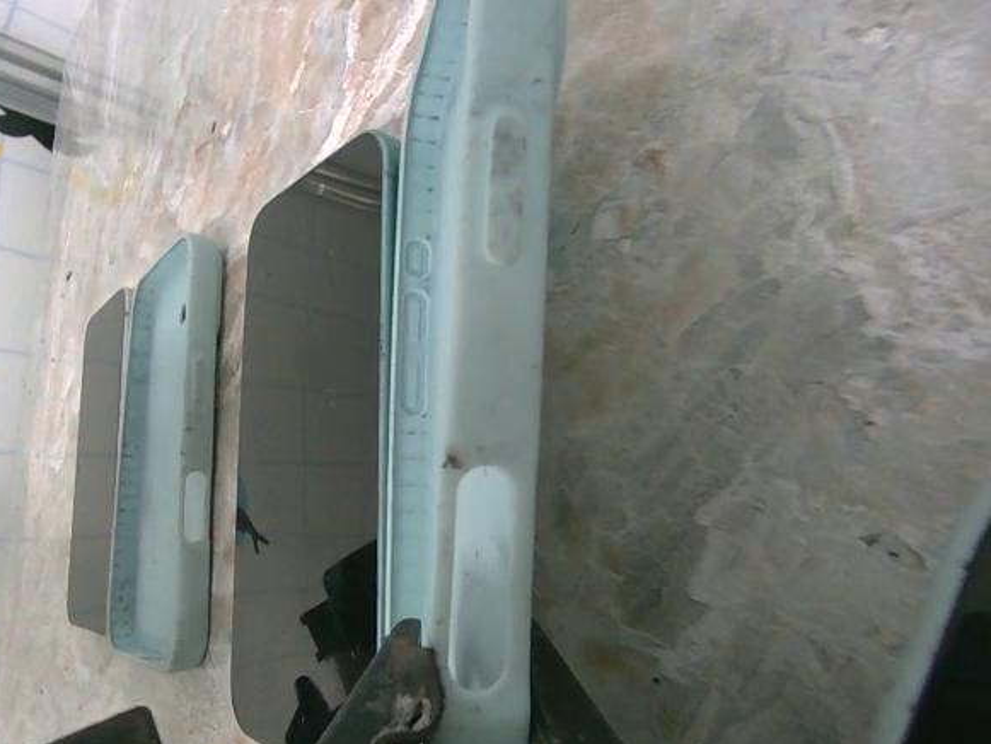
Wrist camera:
How far off is the pale blue silicone phone case located at 471,308 from the fingertips in each gripper direction in m? Answer in a sentence.
Relative to the gripper's fingertips, the pale blue silicone phone case located at 471,308 is positioned 0.000 meters to the right, 0.052 meters up and 0.003 meters back.
